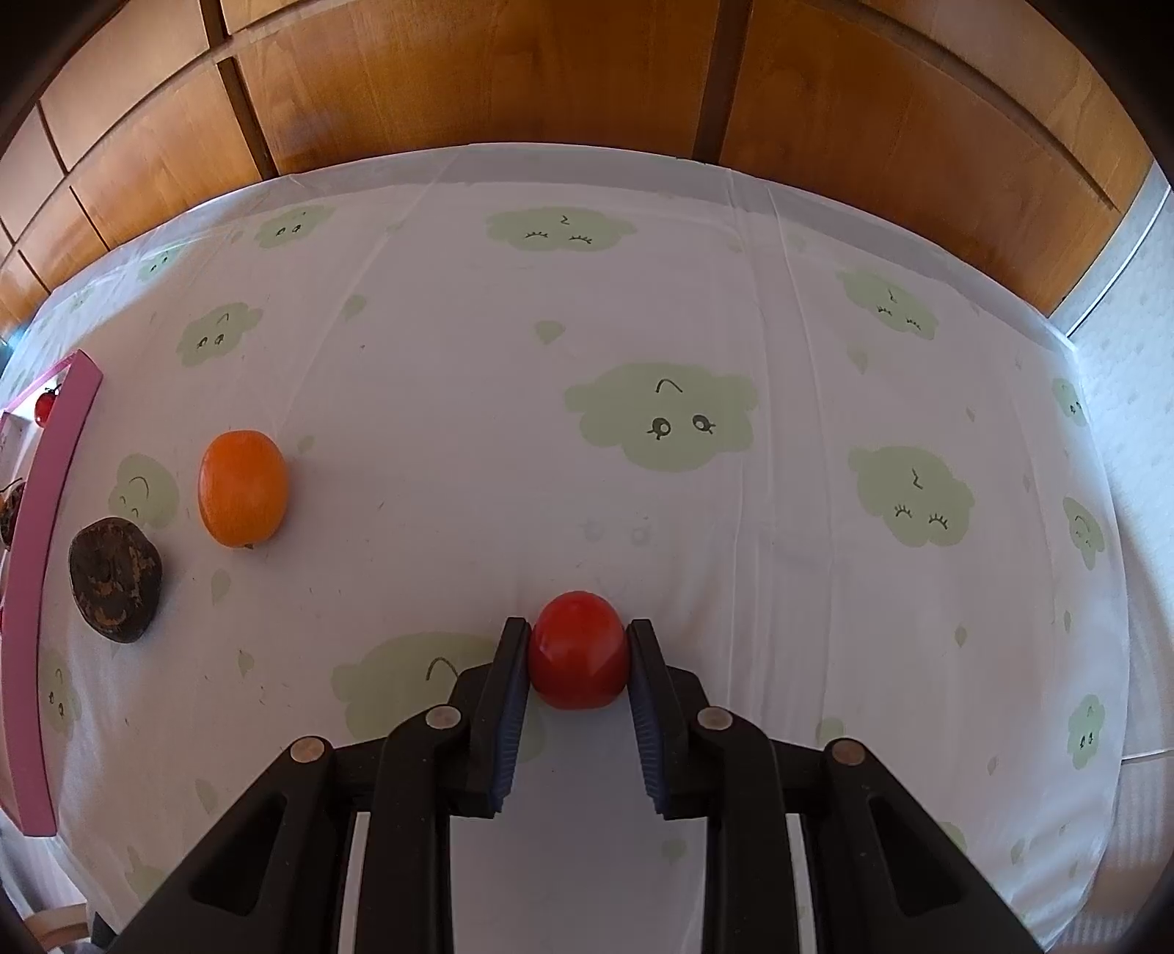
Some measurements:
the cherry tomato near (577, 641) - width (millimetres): 24
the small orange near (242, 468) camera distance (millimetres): 113
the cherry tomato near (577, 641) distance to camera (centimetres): 10
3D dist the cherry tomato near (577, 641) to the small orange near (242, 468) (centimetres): 11
